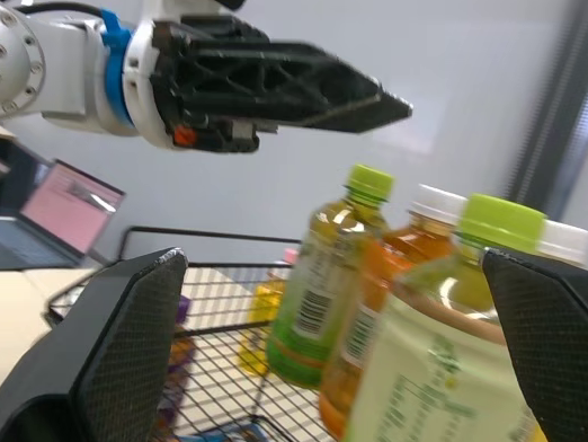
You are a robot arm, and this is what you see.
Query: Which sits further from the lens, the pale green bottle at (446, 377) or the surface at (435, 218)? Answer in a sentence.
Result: I'd go with the surface at (435, 218).
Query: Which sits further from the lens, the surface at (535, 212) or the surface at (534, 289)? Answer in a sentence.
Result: I'd go with the surface at (535, 212).
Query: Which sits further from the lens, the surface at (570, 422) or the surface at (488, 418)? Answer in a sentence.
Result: I'd go with the surface at (488, 418).
